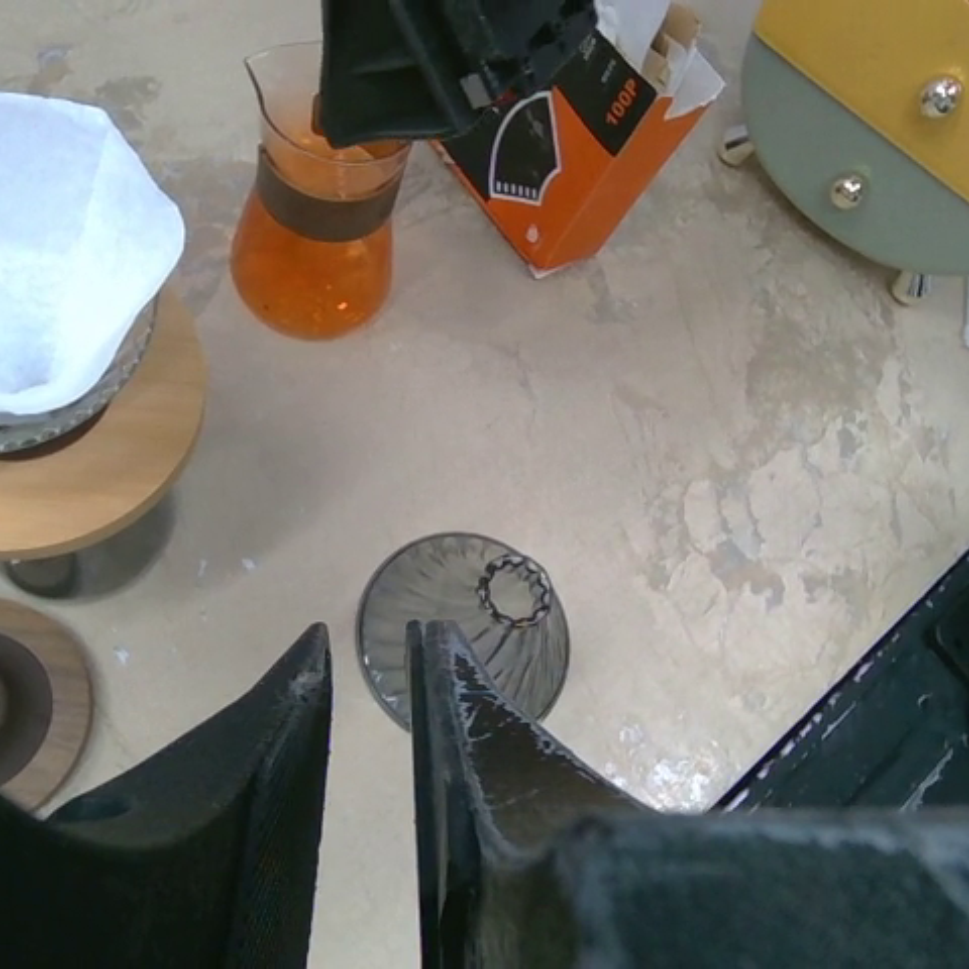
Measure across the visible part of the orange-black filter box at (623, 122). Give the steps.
Actual size ≈ 14.7 cm
Opposite edges: (488, 217), (708, 63)
Size in the image = √((708 - 488)² + (217 - 63)²) = 269 px
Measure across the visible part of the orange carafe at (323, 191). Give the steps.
Actual size ≈ 6.6 cm
Opposite edges: (252, 185), (393, 197)
Size in the image = √((393 - 252)² + (197 - 185)²) = 142 px
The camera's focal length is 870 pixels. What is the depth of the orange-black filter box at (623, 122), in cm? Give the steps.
Distance from the camera = focal length · actual size / size in the image = 870 · 14.7 / 269 = 47.5 cm
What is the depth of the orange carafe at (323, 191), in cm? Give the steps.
Distance from the camera = focal length · actual size / size in the image = 870 · 6.6 / 142 = 40.4 cm
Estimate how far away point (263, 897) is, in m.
0.078
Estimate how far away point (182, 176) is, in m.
0.500
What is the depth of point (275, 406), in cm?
45.8
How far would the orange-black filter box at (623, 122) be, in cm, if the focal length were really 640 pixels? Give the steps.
Distance from the camera = focal length · actual size / size in the image = 640 · 14.7 / 269 = 35.0 cm
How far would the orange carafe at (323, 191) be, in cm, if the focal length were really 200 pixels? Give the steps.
Distance from the camera = focal length · actual size / size in the image = 200 · 6.6 / 142 = 9.3 cm
